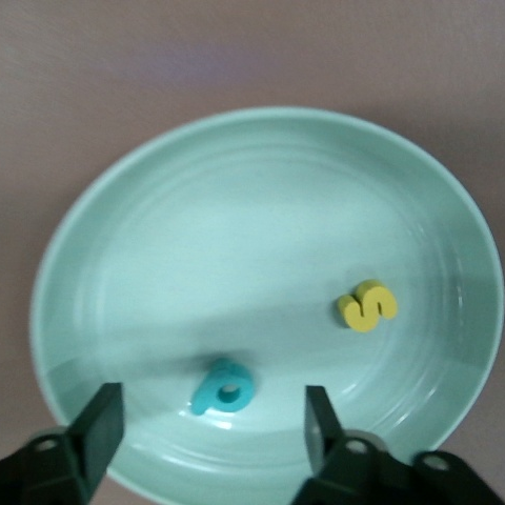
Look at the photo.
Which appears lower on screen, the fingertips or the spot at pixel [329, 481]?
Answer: The spot at pixel [329, 481] is lower in the picture.
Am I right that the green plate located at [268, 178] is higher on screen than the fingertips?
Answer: Yes.
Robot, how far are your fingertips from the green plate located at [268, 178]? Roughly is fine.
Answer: Distance is 9 centimetres.
